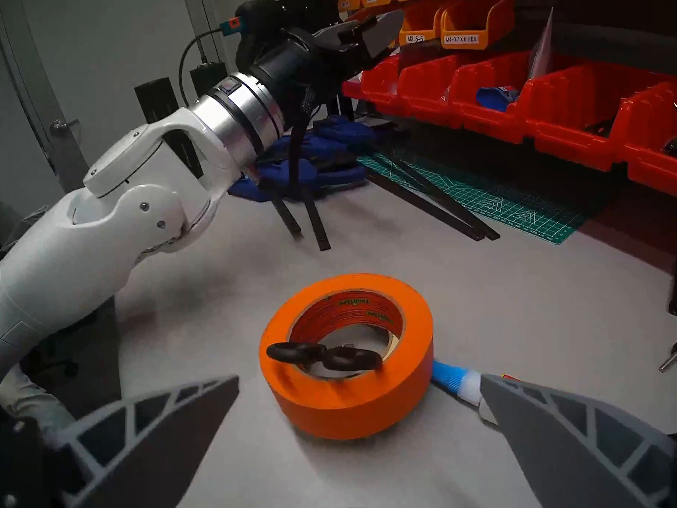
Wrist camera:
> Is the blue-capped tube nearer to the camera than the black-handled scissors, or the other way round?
black-handled scissors
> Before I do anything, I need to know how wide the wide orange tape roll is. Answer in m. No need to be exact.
0.11
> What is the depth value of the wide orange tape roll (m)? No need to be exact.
0.19
